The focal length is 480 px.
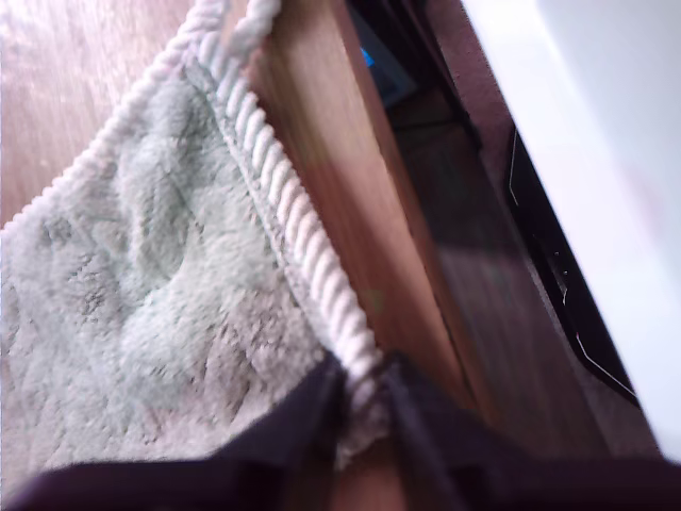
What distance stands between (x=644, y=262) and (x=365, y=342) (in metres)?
0.066

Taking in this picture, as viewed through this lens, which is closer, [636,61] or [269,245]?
[636,61]

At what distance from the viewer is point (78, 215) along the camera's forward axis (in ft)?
0.550

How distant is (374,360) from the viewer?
122 millimetres

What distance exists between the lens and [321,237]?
130 mm

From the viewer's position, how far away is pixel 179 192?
151 mm

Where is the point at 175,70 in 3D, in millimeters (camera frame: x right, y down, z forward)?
(-54, -60, 152)

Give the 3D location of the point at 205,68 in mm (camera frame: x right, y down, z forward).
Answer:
(-43, -58, 146)

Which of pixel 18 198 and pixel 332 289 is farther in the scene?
pixel 18 198

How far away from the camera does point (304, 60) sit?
0.139 meters

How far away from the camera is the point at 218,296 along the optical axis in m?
0.142

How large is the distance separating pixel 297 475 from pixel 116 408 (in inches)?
4.02

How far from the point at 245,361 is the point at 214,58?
0.296ft

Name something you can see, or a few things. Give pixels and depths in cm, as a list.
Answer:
- tea towel (160, 298): 15.4 cm

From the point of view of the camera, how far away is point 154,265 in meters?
0.155

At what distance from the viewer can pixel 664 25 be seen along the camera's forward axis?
102mm

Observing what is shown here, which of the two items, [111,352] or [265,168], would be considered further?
[111,352]

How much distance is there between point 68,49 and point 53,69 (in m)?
0.010
